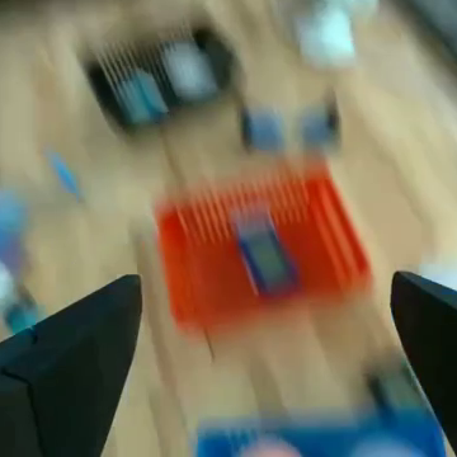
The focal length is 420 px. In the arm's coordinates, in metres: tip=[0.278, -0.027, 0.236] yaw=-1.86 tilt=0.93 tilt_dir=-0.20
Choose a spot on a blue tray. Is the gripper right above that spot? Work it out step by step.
Blue tray: at (321, 438)
Going straight down, the gripper lands at: (286, 419)
Gap right in the image ~ 0.024 m
Gap up in the image ~ -0.014 m
Image right, in the arm's axes = (cos(yaw), sin(yaw)) = (cos(-1.86), sin(-1.86)) = (-0.285, -0.958)
Image up, in the arm's axes = (-sin(yaw), cos(yaw)) = (0.958, -0.285)
Move = gap right * image right + gap up * image up = 0.024 * (-0.285, -0.958) + (-0.014) * (0.958, -0.285) = (-0.020, -0.019) m
Target = tip + move = (0.278, -0.027) + (-0.020, -0.019) = (0.258, -0.046) m
Length of the move = sqrt((-0.020)**2 + (-0.019)**2) = 0.028 m
Lined up (within 0.02 m)? 0.028 >= 0.02, so no
